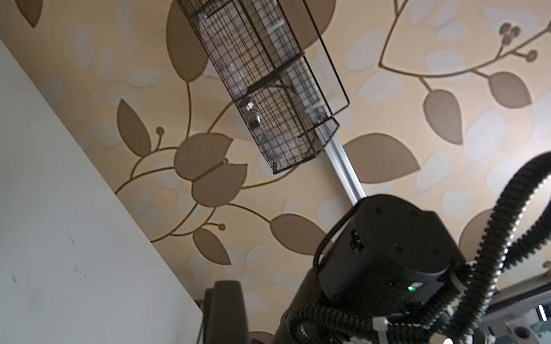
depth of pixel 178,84 66.7cm
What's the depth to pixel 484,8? 64.0cm
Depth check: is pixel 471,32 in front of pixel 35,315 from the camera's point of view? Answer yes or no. no
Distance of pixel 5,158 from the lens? 45.3cm
